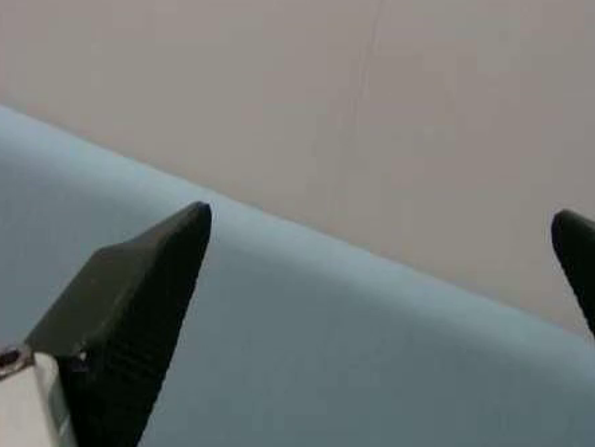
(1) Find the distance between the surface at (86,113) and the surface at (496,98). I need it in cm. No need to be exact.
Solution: About 68 centimetres
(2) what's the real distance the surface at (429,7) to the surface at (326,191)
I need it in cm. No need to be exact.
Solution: About 29 centimetres
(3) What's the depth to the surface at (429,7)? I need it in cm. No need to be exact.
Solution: About 70 centimetres
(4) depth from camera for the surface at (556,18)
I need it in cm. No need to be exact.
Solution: About 68 centimetres
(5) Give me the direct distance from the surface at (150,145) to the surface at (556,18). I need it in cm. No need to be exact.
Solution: About 70 centimetres
